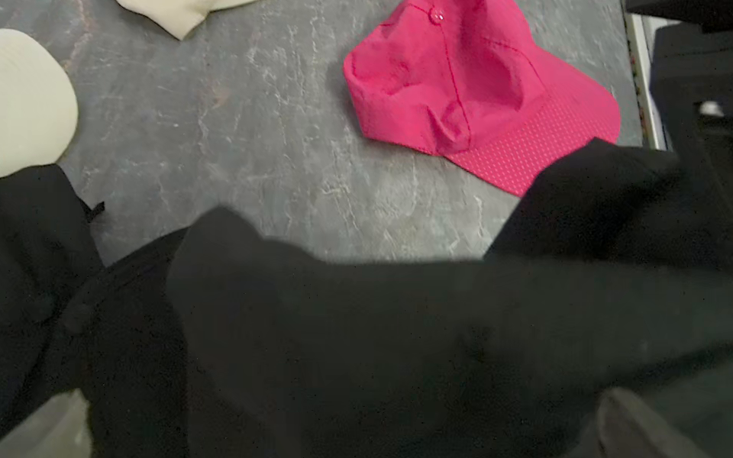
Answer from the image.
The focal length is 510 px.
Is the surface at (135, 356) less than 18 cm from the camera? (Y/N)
N
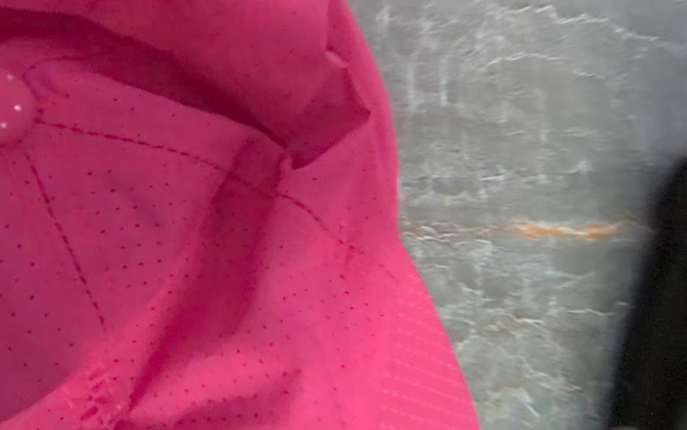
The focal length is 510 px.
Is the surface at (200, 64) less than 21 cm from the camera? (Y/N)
Y
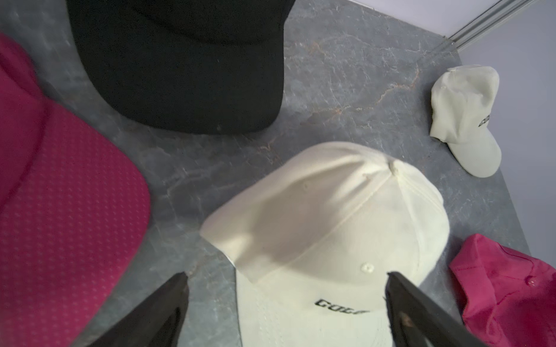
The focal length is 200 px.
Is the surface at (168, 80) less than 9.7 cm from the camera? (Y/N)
N
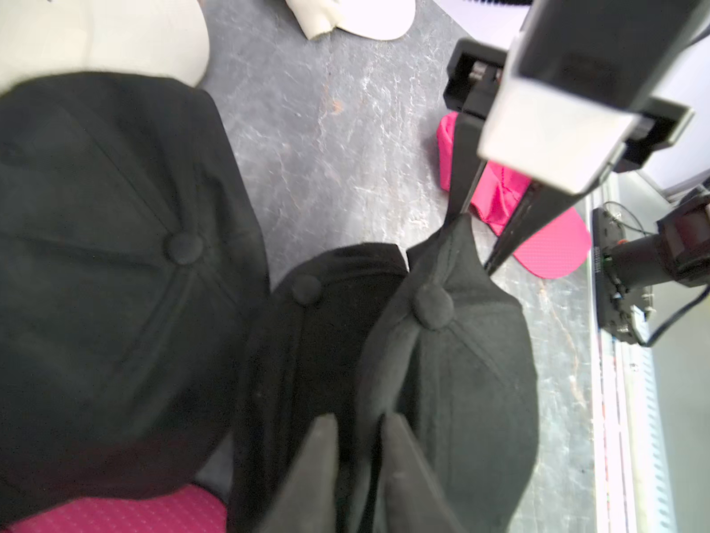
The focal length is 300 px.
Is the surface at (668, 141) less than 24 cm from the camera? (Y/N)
Y
